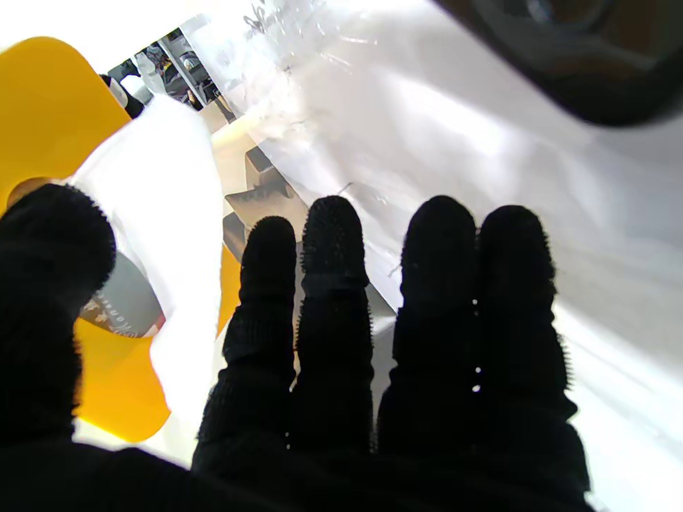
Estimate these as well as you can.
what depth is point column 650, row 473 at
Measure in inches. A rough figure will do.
about 6 in

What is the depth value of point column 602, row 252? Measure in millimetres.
about 106 mm

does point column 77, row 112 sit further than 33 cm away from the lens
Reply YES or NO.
NO

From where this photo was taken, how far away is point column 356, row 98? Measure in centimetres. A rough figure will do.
about 19 cm

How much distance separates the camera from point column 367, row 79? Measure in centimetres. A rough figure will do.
about 17 cm

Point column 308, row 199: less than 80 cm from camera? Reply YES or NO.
YES

